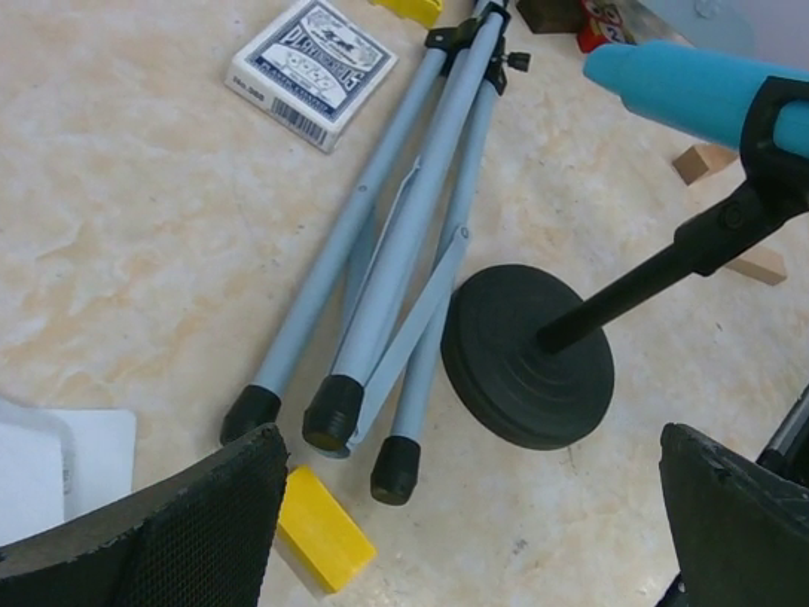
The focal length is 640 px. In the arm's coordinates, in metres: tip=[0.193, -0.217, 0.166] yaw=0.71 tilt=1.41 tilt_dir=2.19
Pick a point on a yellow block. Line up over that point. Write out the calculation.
Yellow block: pixel (333, 549)
Where the gripper would land: (303, 561)
Offset right in the picture ≈ 0.012 m
Offset up in the picture ≈ 0.005 m
Picture right, in the arm's axes = (cos(yaw), sin(yaw)) = (cos(0.71), sin(0.71)) = (0.758, 0.652)
Picture up, in the arm's axes = (-sin(yaw), cos(yaw)) = (-0.652, 0.758)
Move = offset right × picture right + offset up × picture up = 0.012 × (0.758, 0.652) + 0.005 × (-0.652, 0.758) = (0.006, 0.012) m
New position = tip + move = (0.193, -0.217) + (0.006, 0.012) = (0.199, -0.205) m
Length of the move = √(0.006² + 0.012²) = 0.013 m
Lined up before the move (within 0.02 m)? 0.013 < 0.02, so yes
